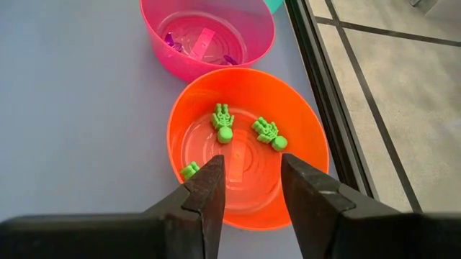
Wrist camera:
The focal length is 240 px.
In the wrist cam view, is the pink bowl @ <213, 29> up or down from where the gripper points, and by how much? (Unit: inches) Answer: up by 2.6
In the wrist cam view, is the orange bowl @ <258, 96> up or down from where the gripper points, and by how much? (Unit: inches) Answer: up by 0.4
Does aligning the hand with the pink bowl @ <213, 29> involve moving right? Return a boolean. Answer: False
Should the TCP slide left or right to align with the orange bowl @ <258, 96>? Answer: right
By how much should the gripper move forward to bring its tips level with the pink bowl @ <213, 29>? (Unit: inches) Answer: 6.9
